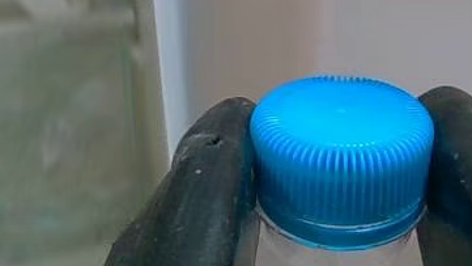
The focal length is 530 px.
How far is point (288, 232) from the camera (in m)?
0.082
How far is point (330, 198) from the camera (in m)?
0.076
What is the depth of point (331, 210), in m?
0.077
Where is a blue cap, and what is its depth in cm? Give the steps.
Location: (341, 135)
Opposite edges: (258, 163), (428, 163)
Span in the image = 428 − 258 = 170 px
Real span ≈ 2.6 cm
Distance = focal length × real span ÷ span in the image = 530 × 2.6 ÷ 170 = 8.1 cm
